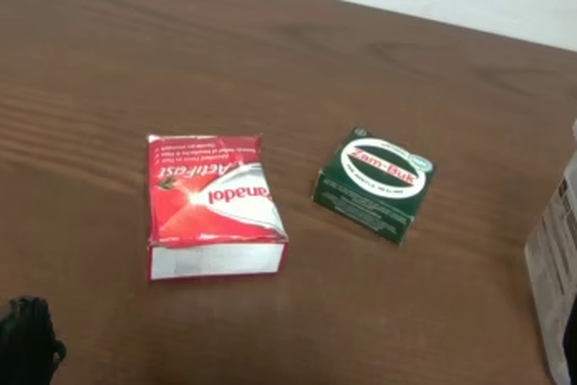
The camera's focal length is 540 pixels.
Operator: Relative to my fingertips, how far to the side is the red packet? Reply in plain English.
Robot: 3.9 cm left, approximately.
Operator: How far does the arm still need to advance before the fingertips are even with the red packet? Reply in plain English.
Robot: Close to 14.6 cm.
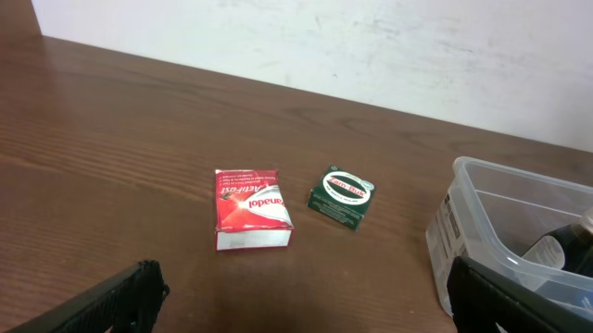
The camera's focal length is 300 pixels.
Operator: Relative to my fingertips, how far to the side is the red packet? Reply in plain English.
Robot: 3.9 cm left, approximately.
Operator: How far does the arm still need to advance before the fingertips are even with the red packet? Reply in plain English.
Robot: Close to 14.6 cm.
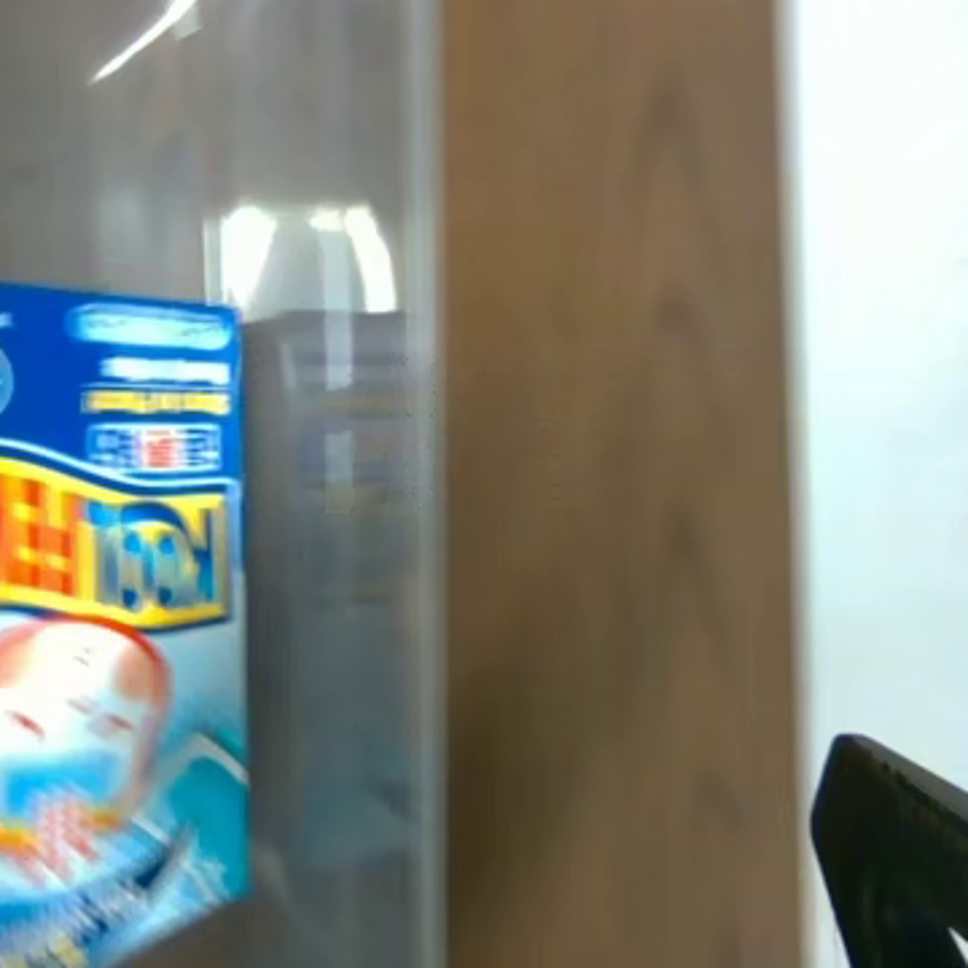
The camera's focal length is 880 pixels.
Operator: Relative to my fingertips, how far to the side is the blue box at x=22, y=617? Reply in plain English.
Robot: 8.7 cm left, approximately.
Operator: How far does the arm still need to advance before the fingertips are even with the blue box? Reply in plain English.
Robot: Close to 10.5 cm.
